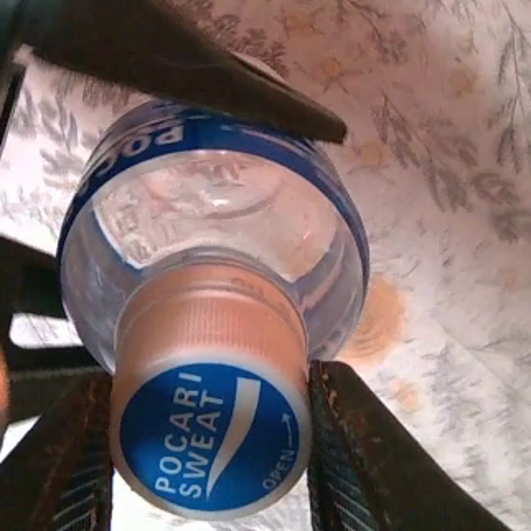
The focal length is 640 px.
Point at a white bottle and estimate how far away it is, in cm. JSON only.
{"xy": [215, 241], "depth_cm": 11.4}
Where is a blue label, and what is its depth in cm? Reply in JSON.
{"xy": [208, 434], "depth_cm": 8.9}
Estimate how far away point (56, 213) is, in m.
0.306
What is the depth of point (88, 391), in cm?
8.3
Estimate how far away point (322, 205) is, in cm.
12.2
